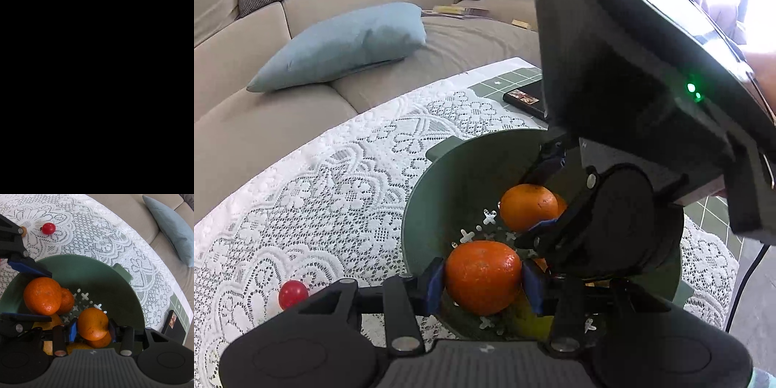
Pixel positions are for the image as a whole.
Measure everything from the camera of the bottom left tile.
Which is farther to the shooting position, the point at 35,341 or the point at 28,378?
the point at 35,341

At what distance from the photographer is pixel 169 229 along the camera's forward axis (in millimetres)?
390

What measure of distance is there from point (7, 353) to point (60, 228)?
279 mm

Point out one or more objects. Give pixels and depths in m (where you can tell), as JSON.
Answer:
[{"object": "matt green plastic bowl", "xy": [125, 289], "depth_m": 0.160}, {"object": "white lace cloth", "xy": [95, 238]}]

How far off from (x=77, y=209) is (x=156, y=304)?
372 mm

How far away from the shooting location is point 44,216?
0.751 feet

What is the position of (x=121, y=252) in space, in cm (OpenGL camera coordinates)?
(6.6, 10.2, -28.2)

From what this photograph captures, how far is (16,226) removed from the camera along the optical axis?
7.6cm

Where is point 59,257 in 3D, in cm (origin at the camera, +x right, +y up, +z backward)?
(-4.6, 4.2, -12.9)

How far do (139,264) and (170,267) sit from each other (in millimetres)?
216

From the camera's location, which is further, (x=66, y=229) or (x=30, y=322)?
(x=66, y=229)

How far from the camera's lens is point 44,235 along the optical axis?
0.217 m

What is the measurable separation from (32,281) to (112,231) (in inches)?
10.82

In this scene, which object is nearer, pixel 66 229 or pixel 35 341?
pixel 35 341

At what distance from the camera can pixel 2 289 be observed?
157 mm

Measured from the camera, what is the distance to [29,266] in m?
0.096

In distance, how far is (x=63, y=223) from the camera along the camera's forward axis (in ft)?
0.804

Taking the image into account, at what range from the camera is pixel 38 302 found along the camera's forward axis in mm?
102
